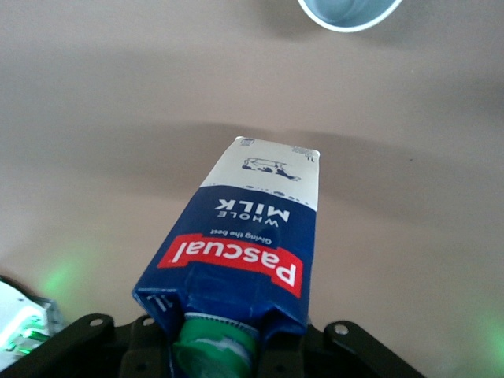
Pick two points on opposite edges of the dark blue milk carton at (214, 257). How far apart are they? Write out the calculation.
True size: about 6.0 cm
Opposite edges: (157, 252), (311, 266)
Apparent size = sqrt((311 - 157)^2 + (266 - 252)^2) = 155 px
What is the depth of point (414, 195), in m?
0.378
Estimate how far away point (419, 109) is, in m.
0.328
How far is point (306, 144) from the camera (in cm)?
36.2
